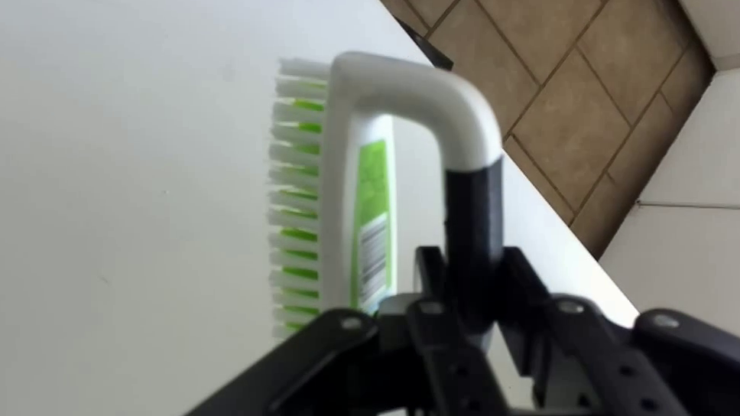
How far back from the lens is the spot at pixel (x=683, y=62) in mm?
1604 millimeters
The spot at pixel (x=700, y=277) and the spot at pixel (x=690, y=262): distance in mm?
54 millimeters
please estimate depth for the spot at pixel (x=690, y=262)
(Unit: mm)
1227 millimeters
